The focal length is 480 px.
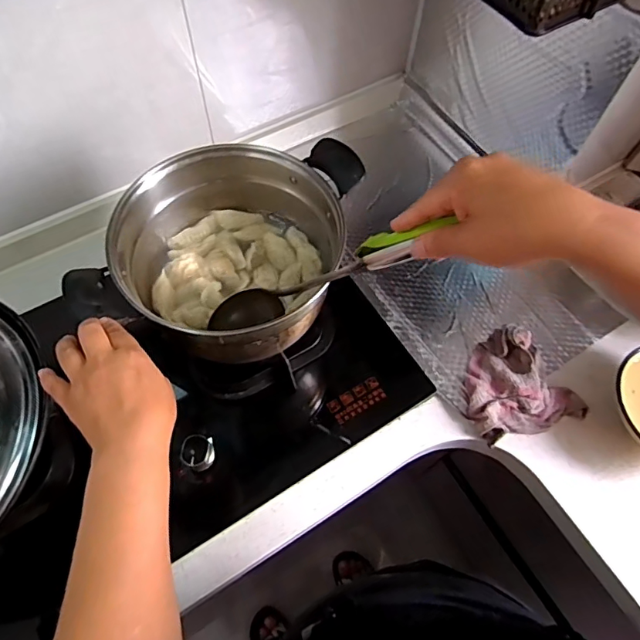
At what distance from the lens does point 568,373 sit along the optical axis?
0.77m

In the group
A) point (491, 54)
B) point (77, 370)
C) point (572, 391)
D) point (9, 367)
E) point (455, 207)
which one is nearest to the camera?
point (455, 207)

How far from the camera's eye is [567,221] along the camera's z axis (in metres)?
0.28

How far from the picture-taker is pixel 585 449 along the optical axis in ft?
2.37

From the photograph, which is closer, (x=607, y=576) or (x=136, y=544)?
(x=136, y=544)

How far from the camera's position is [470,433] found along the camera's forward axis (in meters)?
0.71

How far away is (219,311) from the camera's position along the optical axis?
529 mm

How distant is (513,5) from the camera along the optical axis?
539 mm

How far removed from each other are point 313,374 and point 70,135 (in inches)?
22.32

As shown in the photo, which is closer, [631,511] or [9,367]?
[9,367]

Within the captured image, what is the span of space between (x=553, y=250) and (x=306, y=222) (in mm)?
452

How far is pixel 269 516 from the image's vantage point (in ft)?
2.14

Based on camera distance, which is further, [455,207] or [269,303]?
[269,303]

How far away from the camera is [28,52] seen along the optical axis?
0.60m

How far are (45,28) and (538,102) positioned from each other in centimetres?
72.8

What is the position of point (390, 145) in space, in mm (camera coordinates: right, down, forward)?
(148, -367, 1010)

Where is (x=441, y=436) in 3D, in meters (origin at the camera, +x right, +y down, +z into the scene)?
(0.178, 0.171, 0.712)

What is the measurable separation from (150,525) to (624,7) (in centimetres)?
79.1

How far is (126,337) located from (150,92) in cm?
47.8

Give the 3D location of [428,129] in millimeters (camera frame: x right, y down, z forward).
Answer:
(231, -407, 1026)

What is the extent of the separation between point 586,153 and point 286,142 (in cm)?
60.4

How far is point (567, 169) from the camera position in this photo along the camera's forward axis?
2.657 ft

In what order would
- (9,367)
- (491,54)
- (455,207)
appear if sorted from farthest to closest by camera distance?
(491,54), (9,367), (455,207)
